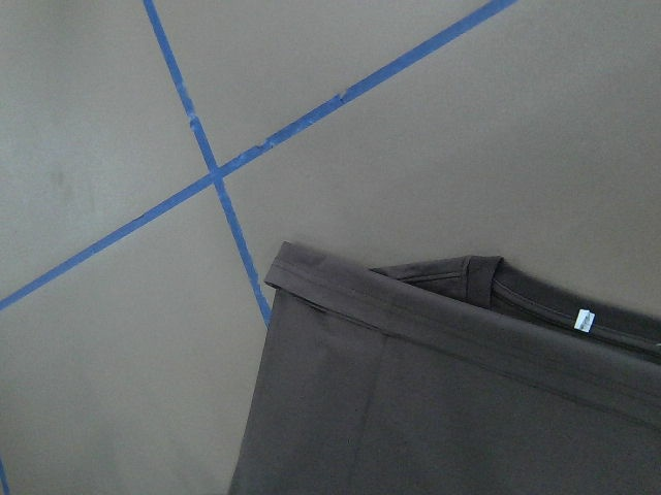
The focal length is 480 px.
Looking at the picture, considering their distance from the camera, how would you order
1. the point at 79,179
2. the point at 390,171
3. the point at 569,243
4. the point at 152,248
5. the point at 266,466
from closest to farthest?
the point at 569,243 < the point at 390,171 < the point at 266,466 < the point at 152,248 < the point at 79,179

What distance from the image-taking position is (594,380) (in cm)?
30.4

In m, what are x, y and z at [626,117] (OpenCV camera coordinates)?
(0.186, -0.081, 0.300)

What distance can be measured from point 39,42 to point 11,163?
0.134 meters

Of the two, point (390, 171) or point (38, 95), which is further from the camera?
point (38, 95)

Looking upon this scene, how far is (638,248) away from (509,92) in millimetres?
131

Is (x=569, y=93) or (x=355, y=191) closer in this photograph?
(x=569, y=93)

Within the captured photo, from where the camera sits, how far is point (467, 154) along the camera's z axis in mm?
337

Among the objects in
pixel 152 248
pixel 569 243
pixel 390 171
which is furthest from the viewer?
pixel 152 248

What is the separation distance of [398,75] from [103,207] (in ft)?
1.014

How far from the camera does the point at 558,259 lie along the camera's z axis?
0.314m

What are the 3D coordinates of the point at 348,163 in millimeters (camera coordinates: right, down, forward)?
(13, -64, 371)

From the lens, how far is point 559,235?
314 millimetres

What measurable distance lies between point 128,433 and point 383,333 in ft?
0.906

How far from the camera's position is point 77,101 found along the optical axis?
1.593 ft

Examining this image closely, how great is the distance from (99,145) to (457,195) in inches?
13.81

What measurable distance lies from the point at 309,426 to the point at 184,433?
0.127 metres

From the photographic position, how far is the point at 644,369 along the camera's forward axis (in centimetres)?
29.4

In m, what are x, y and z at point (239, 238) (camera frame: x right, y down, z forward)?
(-0.079, -0.006, 0.409)

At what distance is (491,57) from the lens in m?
0.331

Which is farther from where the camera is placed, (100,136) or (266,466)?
(100,136)

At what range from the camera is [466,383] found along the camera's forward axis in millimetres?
334

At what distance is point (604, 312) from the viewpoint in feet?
0.996
